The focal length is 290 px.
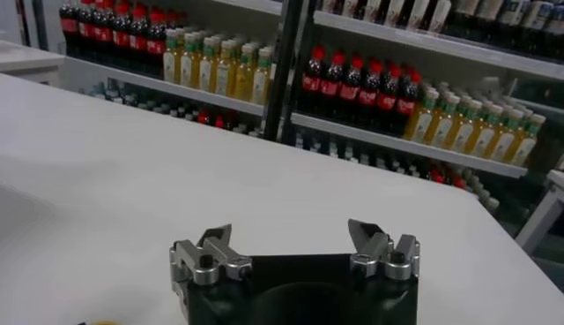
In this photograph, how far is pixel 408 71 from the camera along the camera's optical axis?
1.06 metres

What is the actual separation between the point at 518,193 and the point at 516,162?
0.445 feet

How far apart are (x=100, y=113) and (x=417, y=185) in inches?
25.93

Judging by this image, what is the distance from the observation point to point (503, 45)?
0.96 m

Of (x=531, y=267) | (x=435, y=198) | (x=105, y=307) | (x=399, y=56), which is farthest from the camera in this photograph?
(x=399, y=56)

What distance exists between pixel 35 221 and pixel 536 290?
2.014ft

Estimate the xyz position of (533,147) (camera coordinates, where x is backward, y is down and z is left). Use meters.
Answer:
(-1.043, -0.065, -0.894)

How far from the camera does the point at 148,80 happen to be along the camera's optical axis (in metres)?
1.12

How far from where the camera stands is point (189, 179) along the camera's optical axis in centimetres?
44.3

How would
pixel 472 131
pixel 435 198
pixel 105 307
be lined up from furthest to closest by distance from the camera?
pixel 472 131 → pixel 435 198 → pixel 105 307

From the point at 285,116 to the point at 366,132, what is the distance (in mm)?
300

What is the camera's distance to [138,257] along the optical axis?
300 millimetres

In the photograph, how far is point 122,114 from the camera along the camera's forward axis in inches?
23.64

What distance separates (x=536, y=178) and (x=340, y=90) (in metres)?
0.74

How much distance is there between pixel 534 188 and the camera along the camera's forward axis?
102.3 cm

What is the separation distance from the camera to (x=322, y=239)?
0.39 meters

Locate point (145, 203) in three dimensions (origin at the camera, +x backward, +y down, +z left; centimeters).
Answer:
(-37.5, 4.8, 18.0)

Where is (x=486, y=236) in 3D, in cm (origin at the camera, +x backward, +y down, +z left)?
(-47.9, 11.6, -33.2)

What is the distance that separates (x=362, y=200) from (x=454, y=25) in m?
0.82

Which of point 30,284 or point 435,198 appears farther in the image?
point 435,198

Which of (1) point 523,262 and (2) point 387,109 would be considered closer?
(1) point 523,262

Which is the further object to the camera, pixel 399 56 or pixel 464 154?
pixel 399 56

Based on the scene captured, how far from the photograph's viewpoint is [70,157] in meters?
0.43
